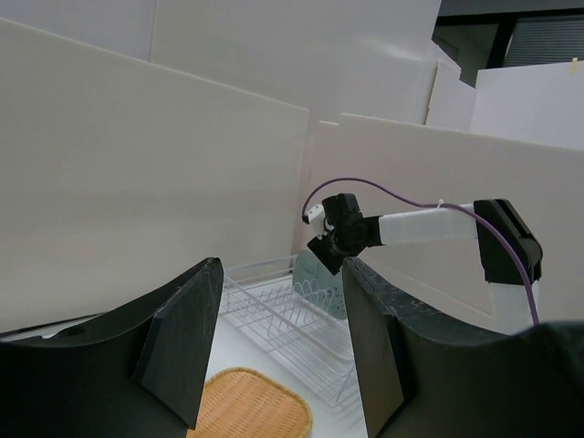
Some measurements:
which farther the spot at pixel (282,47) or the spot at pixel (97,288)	the spot at pixel (282,47)
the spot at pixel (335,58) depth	1181 millimetres
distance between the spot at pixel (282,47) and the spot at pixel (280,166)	337 millimetres
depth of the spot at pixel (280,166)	1104 millimetres
